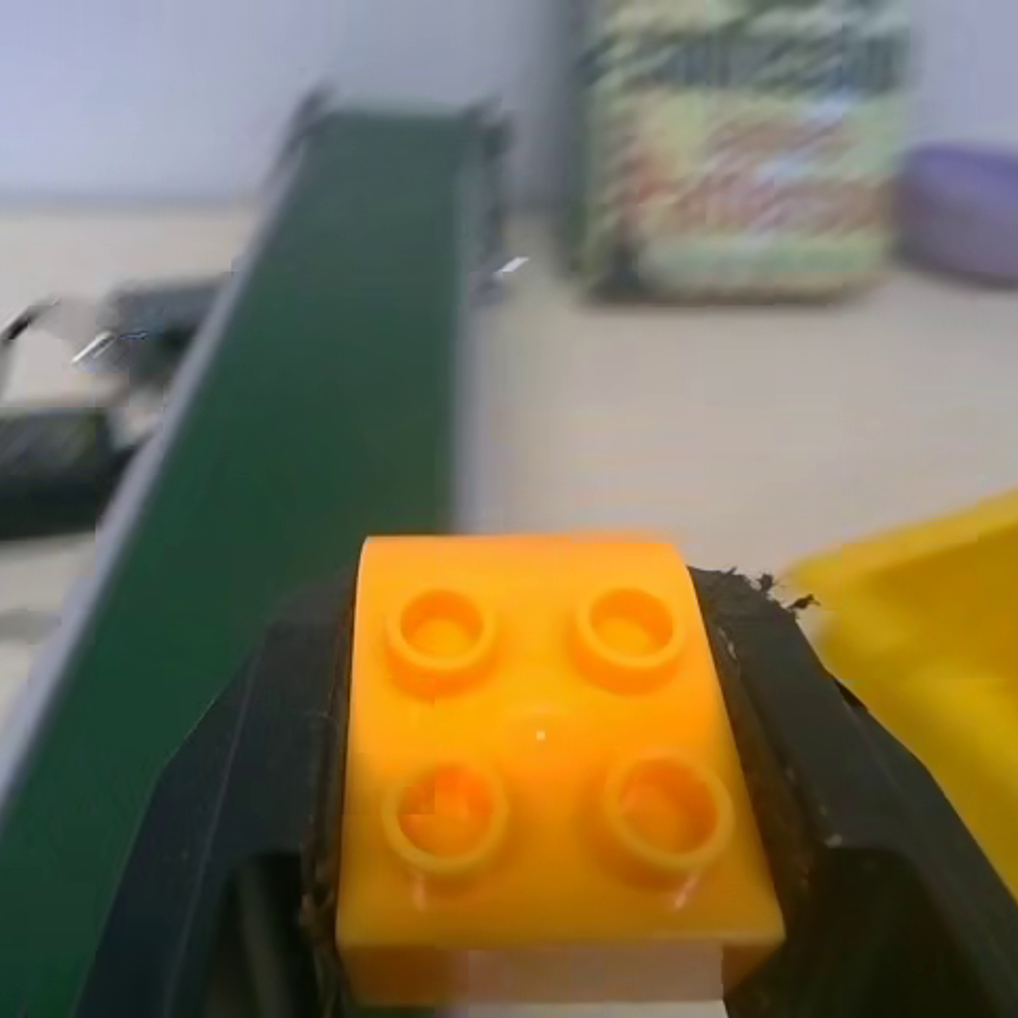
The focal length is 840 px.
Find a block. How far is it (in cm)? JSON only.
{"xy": [548, 760], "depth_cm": 6.8}
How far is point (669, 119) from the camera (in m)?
0.448
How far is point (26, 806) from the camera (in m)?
0.161
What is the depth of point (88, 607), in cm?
20.2
